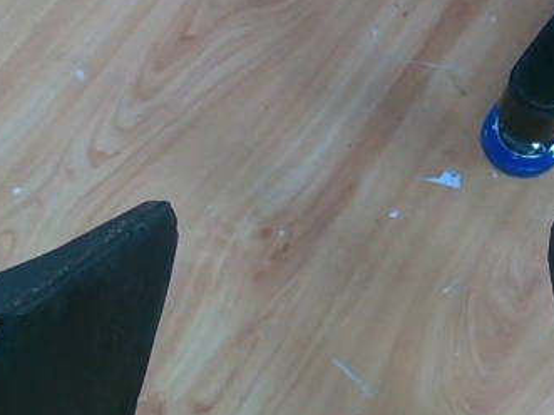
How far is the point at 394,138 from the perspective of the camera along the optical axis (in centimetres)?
29.5

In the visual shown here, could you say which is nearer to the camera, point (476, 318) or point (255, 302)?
point (476, 318)

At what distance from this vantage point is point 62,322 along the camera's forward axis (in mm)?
104

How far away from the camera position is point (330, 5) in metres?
0.32

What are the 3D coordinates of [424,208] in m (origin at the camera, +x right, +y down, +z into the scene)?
(0.065, 0.000, 0.286)

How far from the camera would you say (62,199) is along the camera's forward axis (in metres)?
0.33

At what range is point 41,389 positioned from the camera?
3.87 inches

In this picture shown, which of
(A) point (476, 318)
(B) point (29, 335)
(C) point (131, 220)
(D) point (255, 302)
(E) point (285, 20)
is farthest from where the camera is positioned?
(E) point (285, 20)

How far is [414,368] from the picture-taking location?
27.4 cm

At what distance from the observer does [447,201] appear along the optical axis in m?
0.28

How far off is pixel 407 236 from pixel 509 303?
51 mm

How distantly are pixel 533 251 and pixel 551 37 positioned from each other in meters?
0.09

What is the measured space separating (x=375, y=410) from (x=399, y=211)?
3.30 inches

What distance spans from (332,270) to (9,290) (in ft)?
0.66

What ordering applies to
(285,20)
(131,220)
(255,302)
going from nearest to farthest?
1. (131,220)
2. (255,302)
3. (285,20)

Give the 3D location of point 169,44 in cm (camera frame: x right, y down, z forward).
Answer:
(-5.4, -8.3, 33.4)

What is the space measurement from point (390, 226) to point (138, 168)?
0.12m

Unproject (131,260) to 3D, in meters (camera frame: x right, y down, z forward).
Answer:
(-0.027, 0.010, 0.130)

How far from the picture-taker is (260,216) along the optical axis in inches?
11.96

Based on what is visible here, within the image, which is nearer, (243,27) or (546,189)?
(546,189)

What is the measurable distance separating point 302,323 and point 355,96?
0.349 feet

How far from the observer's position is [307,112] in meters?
0.31

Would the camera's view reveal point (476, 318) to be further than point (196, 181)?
No
